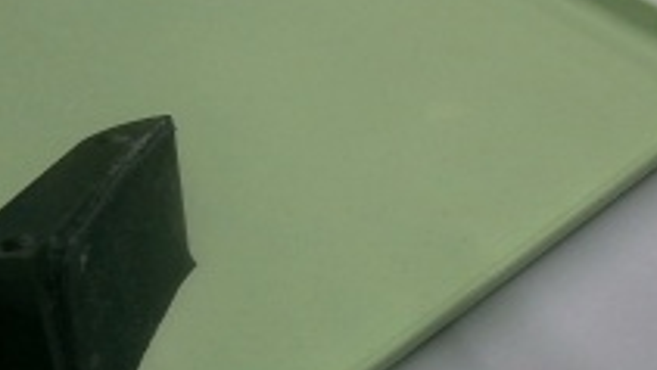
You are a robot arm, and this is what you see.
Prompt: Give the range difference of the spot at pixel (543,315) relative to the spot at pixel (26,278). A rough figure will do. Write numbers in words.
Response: one hundred six millimetres

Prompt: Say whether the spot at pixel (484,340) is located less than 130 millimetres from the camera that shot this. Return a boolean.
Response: false

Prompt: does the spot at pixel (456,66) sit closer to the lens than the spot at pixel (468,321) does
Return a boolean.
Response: false

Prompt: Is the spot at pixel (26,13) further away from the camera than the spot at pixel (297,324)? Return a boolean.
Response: true

